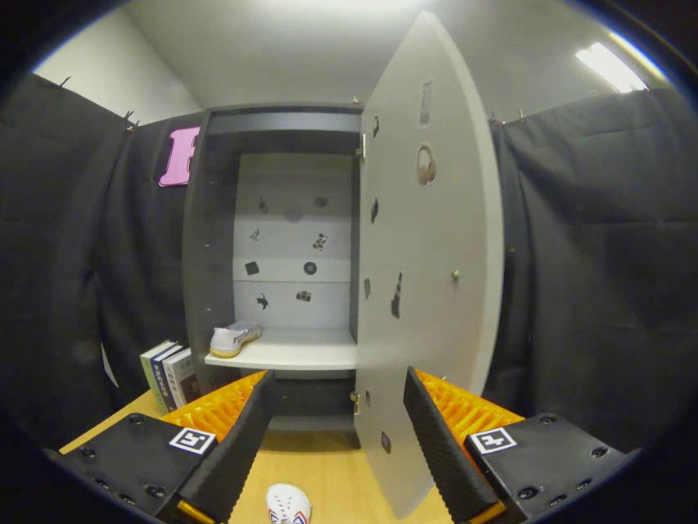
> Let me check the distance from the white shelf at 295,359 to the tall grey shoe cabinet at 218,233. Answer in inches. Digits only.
15
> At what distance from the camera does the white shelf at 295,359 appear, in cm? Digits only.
52
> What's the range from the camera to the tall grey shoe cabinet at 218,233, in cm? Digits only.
61
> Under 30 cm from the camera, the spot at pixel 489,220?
yes
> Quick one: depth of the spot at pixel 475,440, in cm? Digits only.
6
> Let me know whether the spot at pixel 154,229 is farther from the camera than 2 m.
no
